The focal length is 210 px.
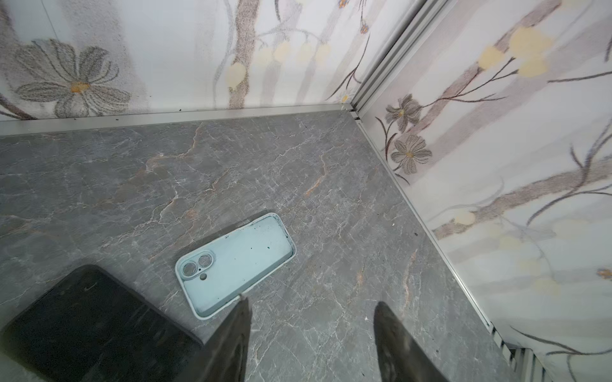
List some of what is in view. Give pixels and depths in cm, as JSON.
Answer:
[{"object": "black case", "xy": [92, 324], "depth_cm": 20.0}, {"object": "back wall", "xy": [172, 57], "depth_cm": 30.5}]

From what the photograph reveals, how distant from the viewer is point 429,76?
520 mm

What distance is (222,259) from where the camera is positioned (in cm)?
28.1

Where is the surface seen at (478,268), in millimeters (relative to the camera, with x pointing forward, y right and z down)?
(545, 422, 191)

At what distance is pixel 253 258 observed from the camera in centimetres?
30.0

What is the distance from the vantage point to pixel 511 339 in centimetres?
52.9

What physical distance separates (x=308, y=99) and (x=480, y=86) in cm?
38.1

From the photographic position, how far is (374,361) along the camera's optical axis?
1.043 ft

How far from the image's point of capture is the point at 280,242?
331 millimetres

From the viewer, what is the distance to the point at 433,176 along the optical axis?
57.1cm

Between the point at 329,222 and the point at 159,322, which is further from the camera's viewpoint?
the point at 329,222

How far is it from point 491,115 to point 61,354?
2.336 ft

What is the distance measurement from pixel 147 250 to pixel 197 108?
0.819 ft

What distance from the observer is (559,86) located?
377 mm

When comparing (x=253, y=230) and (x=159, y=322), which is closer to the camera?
(x=159, y=322)

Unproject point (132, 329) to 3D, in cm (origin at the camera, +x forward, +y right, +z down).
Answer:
(21.1, -17.9, 13.0)

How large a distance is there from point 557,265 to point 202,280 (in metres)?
0.662

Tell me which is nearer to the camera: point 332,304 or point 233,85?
point 332,304
